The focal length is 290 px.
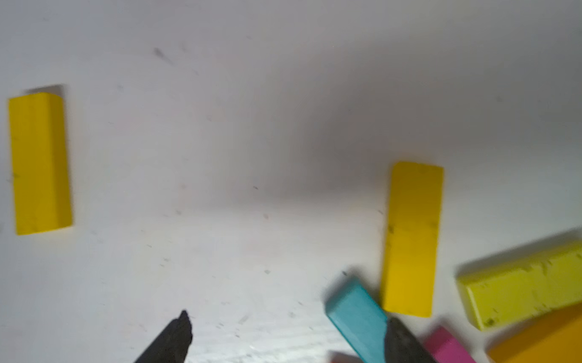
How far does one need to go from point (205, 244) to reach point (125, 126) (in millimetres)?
97

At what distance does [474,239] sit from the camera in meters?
0.20

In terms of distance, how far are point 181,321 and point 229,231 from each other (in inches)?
4.20

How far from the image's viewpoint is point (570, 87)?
208mm

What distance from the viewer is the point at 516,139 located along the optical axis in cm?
20.6

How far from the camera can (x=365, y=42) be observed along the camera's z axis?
20.5cm

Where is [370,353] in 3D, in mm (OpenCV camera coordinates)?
(49, 100, 185)

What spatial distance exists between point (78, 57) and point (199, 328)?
200 millimetres

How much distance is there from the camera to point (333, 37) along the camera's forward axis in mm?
205

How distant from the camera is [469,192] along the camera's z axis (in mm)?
204

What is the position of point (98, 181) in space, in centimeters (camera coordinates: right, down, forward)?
(-13.6, 0.0, 19.5)

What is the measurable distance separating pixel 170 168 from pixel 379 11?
0.18 metres

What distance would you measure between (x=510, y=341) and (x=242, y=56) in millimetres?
256

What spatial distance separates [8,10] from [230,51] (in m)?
0.17

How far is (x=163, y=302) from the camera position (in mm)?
194

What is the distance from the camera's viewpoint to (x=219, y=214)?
0.20 meters

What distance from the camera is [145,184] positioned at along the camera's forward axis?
19.6cm

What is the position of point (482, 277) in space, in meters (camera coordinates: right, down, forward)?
(0.123, 0.058, 0.193)
